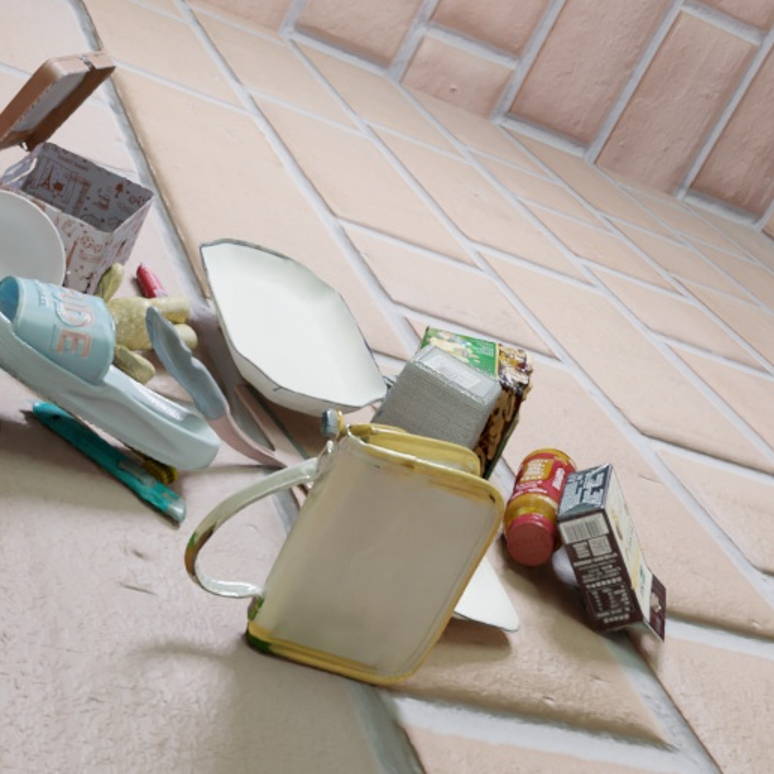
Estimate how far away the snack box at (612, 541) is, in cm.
114.9
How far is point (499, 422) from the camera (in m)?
1.228
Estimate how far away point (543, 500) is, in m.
1.188
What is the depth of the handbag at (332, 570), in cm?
87.6
